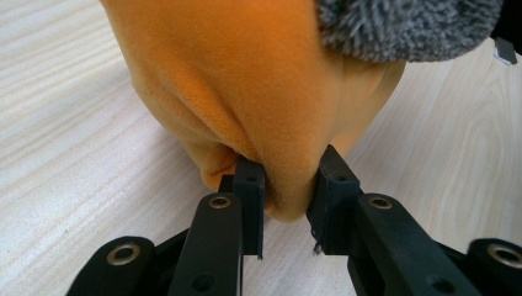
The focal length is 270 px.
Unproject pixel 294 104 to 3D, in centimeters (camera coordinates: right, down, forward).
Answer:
(1.1, -1.4, 8.6)

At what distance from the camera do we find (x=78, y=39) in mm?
173

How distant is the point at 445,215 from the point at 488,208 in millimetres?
38

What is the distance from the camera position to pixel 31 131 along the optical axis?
134 millimetres

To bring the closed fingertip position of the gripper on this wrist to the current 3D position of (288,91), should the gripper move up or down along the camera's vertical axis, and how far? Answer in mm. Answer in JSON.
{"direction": "up", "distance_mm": 25}

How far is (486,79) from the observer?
27.2 centimetres

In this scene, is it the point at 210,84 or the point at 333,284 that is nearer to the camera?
the point at 210,84

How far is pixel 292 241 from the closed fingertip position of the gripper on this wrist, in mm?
47

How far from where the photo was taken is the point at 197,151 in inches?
4.04

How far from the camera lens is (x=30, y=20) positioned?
17.2 cm

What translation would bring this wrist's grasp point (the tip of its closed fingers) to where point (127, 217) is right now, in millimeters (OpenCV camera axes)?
(-72, 25, 11)

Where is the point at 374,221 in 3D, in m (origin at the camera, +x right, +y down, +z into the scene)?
(0.026, 0.017, 0.062)

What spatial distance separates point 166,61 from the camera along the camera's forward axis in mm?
89

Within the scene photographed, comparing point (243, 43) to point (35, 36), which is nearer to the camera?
point (243, 43)

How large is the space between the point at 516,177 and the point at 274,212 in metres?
0.22

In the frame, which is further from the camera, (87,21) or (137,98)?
(87,21)

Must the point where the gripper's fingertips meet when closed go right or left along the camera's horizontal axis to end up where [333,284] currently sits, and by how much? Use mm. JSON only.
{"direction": "right", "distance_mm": 26}

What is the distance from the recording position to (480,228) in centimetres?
16.9

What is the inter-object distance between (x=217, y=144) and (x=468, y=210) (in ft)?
0.58

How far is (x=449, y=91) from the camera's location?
0.24 meters

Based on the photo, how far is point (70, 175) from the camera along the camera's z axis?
12.8 centimetres

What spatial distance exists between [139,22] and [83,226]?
0.300 feet

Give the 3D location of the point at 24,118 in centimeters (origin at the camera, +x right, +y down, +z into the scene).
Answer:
(-12.3, -1.5, 13.7)

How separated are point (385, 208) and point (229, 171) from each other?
5.4 centimetres

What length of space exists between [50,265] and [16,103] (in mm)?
90

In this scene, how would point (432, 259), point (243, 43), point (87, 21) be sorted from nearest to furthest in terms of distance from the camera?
point (432, 259)
point (243, 43)
point (87, 21)

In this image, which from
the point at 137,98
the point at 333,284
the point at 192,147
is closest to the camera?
the point at 192,147
